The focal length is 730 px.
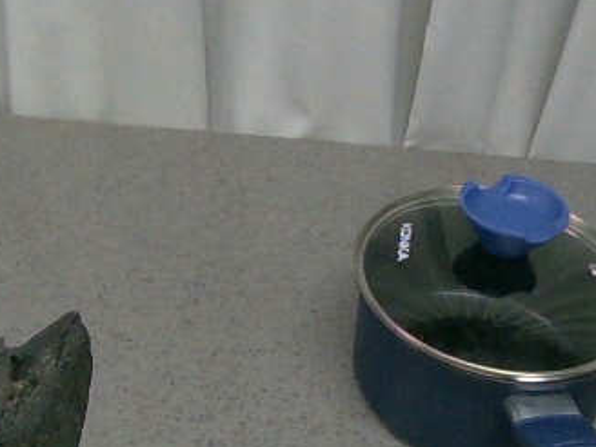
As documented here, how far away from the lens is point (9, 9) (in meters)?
0.683

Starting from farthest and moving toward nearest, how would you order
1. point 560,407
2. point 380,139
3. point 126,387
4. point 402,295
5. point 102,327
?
point 380,139
point 102,327
point 126,387
point 402,295
point 560,407

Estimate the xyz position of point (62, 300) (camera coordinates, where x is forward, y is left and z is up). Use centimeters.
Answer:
(52.3, 16.7, -5.5)

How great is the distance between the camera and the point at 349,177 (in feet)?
2.224

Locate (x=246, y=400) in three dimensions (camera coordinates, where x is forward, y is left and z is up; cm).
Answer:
(45.1, 3.2, -10.9)

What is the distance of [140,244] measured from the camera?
22.86 inches

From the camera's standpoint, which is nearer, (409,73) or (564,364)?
(564,364)

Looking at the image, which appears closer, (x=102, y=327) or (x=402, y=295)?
(x=402, y=295)

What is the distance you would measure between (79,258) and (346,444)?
25.9cm

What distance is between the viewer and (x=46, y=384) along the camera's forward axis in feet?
0.275

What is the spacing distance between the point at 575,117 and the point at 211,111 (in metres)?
0.359

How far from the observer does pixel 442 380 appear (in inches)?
14.76

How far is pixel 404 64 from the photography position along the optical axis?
2.240ft

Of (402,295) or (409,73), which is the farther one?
(409,73)

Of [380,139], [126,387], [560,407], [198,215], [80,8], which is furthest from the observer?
[380,139]

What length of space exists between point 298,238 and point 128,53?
0.260m

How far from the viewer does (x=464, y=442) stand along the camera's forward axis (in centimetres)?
39.8

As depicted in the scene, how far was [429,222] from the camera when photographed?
455 mm

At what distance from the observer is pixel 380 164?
0.699m

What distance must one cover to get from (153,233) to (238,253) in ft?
0.245

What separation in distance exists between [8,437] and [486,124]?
0.679 m

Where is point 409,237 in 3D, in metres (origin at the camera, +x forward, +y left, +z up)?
(0.444, -0.069, -0.008)

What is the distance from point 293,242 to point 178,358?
153 mm
